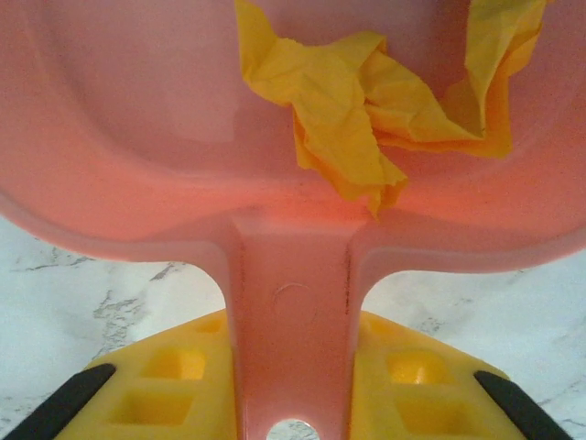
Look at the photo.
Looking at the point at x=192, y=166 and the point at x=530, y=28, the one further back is the point at x=192, y=166.
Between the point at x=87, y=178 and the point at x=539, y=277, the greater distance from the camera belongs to the point at x=539, y=277.
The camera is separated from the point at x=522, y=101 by 3 in.
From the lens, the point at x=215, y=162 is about 4 in away.
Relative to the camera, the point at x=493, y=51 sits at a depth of 3 in.
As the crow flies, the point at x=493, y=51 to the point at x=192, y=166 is 3 in.
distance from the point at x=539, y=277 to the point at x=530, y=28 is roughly 3 in
